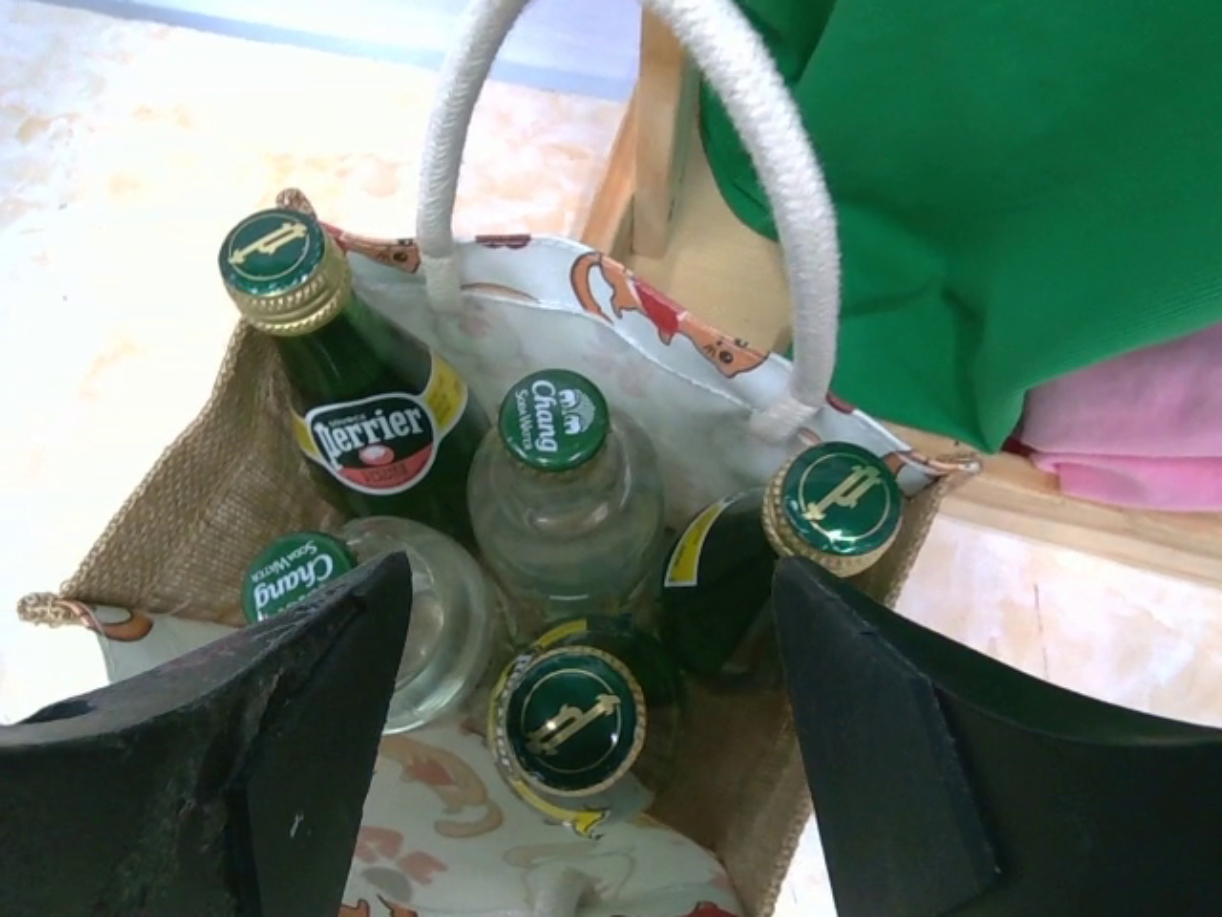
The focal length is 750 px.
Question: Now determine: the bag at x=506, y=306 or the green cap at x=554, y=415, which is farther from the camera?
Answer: The bag

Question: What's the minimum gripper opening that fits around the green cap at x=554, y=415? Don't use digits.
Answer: Three centimetres

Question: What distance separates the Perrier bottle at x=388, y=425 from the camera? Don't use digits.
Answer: Twenty-two centimetres

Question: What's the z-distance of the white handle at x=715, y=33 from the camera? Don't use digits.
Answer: Twelve centimetres

